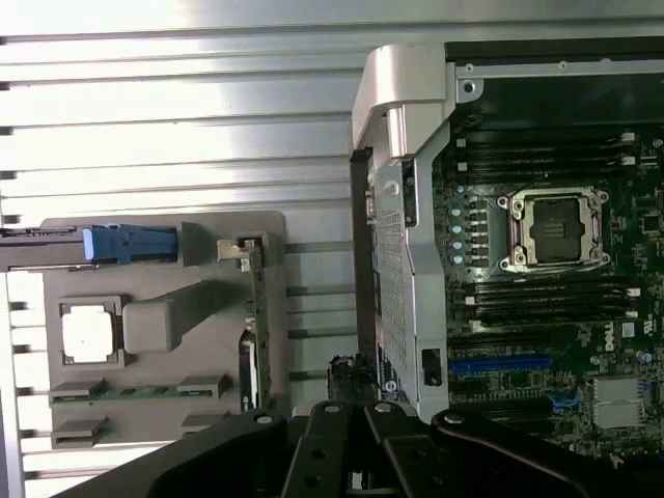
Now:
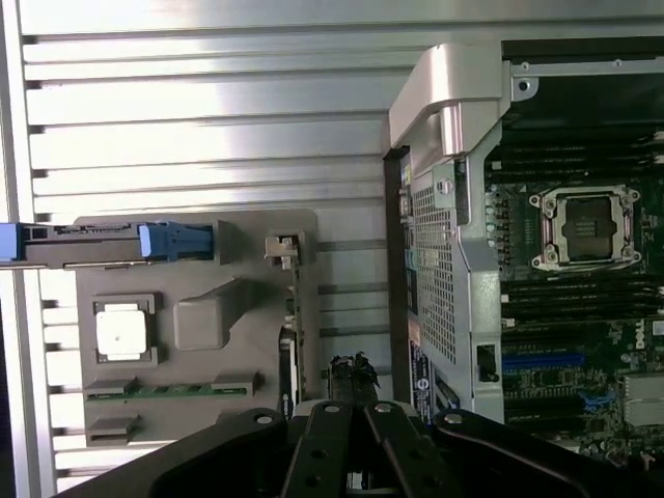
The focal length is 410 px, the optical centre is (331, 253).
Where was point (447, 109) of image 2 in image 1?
[393, 111]
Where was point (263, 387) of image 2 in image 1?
[230, 389]
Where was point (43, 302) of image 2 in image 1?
[11, 304]
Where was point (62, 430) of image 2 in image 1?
[31, 432]
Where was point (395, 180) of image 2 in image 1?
[363, 181]
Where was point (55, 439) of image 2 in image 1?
[23, 441]
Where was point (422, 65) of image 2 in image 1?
[369, 67]
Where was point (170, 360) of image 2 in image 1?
[138, 362]
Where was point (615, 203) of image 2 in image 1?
[584, 205]
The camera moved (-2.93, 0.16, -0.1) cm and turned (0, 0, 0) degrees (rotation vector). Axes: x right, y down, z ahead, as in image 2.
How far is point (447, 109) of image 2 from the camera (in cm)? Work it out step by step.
In image 1: (393, 111)
Lens distortion: small
Without the rotation = (393, 111) rotated by (0, 0, 0) degrees = (393, 111)
Disparity in x = 393 − 447 = -54 px
Pixels from centre = 393 − 331 = 62 px
Depth = (focal length × move right − pixels from centre × move ahead) / disparity = (410 × (-2.93) − 62 × (-0.1)) / (-54) = (-1201.3 − (-6.2)) / (-54) = -1195.1 / (-54) = 22.1 cm
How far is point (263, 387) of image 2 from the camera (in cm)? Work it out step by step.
In image 1: (230, 389)
Lens distortion: small
Without the rotation = (230, 389) rotated by (0, 0, 0) degrees = (230, 389)
Disparity in x = 230 − 263 = -33 px
Pixels from centre = 230 − 331 = -101 px
Depth = (focal length × move right − pixels from centre × move ahead) / disparity = (410 × (-2.93) − (-101) × (-0.1)) / (-33) = (-1201.3 − 10.1) / (-33) = -1211.4 / (-33) = 36.7 cm
